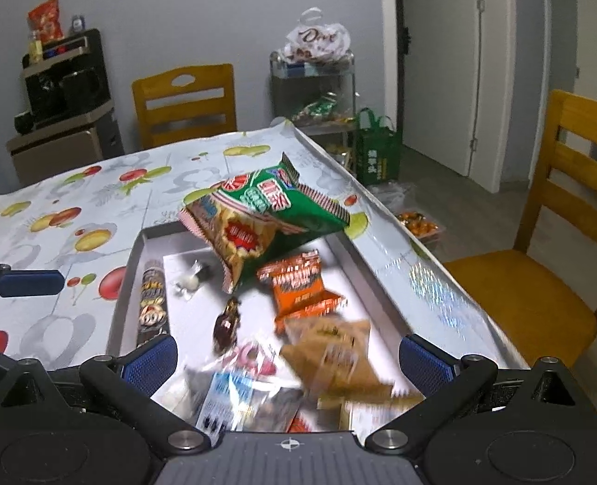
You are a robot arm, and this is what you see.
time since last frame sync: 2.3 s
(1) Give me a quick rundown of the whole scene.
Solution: An indoor room with a table under a white, fruit-patterned cloth, and a shallow tray of assorted packaged snacks on it. Two yellowish wooden chairs stand by the table. Behind are a small shelf with bags on it, a green bag and a white door.
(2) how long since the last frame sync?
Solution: The last frame sync was 2.3 s ago.
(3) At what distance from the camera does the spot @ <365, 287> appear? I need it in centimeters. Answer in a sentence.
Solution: The distance between the lens and the spot @ <365, 287> is 26 cm.
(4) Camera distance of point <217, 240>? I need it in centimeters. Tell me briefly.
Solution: Looking through the camera, point <217, 240> is about 27 cm away.
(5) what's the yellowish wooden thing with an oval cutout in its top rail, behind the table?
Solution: A chair
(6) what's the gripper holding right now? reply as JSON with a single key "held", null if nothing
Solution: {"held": null}
